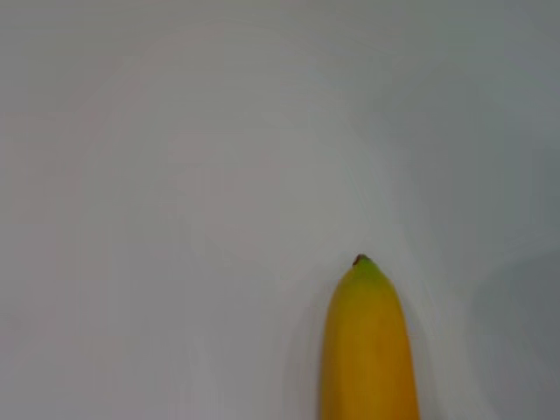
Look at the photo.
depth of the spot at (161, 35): 40 centimetres
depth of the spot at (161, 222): 28 centimetres
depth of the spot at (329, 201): 30 centimetres
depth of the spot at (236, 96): 36 centimetres
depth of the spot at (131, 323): 24 centimetres
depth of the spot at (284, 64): 38 centimetres
